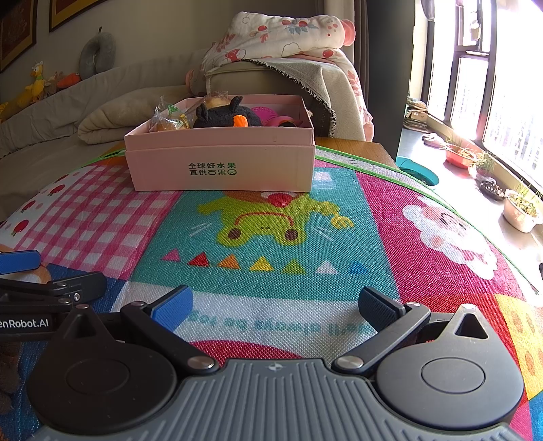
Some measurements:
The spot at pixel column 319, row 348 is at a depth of 12.4 cm.
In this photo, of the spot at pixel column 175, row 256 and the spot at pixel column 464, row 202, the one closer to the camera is the spot at pixel column 175, row 256.
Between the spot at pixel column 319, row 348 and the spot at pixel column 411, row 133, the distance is 292.9 cm.
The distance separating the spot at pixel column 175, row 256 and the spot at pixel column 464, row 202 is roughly 169.2 cm.
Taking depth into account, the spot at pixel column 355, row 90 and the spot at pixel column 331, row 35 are 12.5 cm apart.
